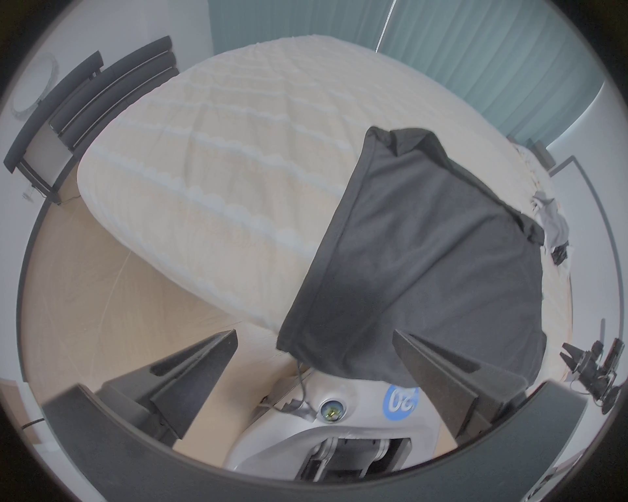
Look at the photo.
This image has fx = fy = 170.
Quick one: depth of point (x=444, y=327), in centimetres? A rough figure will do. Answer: approx. 14 centimetres
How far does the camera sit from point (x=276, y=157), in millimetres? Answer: approx. 172 millimetres
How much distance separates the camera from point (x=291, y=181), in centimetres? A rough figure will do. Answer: approx. 17 centimetres
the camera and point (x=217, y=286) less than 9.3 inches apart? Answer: yes
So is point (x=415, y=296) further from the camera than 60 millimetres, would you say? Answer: yes
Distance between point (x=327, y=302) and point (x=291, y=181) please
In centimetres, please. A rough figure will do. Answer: approx. 12 centimetres
